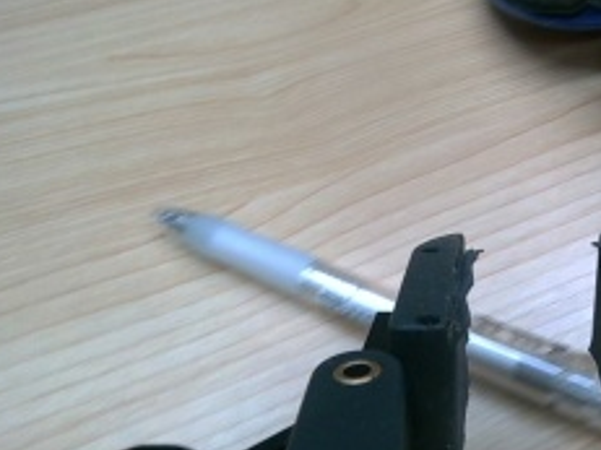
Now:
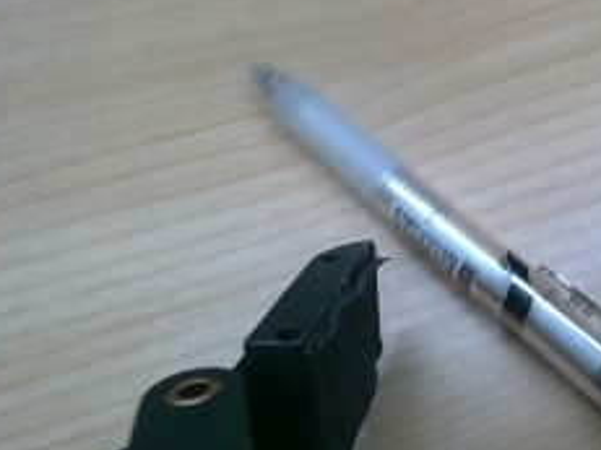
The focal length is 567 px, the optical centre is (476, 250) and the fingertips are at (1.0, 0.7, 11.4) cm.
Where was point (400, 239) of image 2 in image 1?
[328, 319]
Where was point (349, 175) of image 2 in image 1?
[269, 276]
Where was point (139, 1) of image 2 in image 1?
[78, 135]
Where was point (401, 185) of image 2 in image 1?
[324, 274]
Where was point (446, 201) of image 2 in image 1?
[365, 281]
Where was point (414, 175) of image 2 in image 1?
[333, 267]
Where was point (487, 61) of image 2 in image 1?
[389, 167]
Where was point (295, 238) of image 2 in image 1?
[230, 330]
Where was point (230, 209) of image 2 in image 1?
[169, 311]
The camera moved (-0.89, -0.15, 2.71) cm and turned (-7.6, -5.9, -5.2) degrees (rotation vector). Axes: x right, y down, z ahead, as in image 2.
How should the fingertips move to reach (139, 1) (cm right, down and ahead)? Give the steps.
Match in image 1: (78, 135)
Lens distortion: small
Without the rotation = (78, 135) rotated by (7.6, 5.9, 5.2) degrees = (161, 31)
Disparity in y = 31 - 1 = 30 px
Pixels from centre = 31 - 250 = -219 px
Depth = (focal length * move down - pixels from centre * move ahead) / disparity = (567 * (-0.15) - (-219) * 2.71) / 30 = (-85.05 - (-593.49)) / 30 = 508.44 / 30 = 16.9 cm
Right of the camera ≈ -10.2 cm
Down from the camera ≈ -7.5 cm
From the fingertips = (right, down, depth) - fingertips = (-10.2, -7.5, 16.9) - (1.0, 0.7, 11.4) = (-11.2, -8.2, 5.5) cm
Between the fingers? no
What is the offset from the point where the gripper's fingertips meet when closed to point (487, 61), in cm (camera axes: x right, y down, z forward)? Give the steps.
Match in image 1: (389, 167)
Lens distortion: small
Without the rotation = (389, 167) rotated by (7.6, 5.9, 5.2) degrees = (458, 84)
Disparity in x = 458 - 487 = -29 px
Pixels from centre = 458 - 476 = -18 px
Depth = (focal length * move right - pixels from centre * move ahead) / disparity = (567 * (-0.89) - (-18) * 2.71) / (-29) = (-504.63 - (-48.78)) / (-29) = -455.85 / (-29) = 15.7 cm
Right of the camera = (x - centre x) * depth / focal length = (487 - 476) * 15.7 / 567 = 0.3 cm
Down from the camera = (y - centre y) * depth / focal length = (61 - 250) * 15.7 / 567 = -5.2 cm
From the fingertips = (right, down, depth) - fingertips = (0.3, -5.2, 15.7) - (1.0, 0.7, 11.4) = (-0.7, -5.9, 4.3) cm
Between the fingers? no
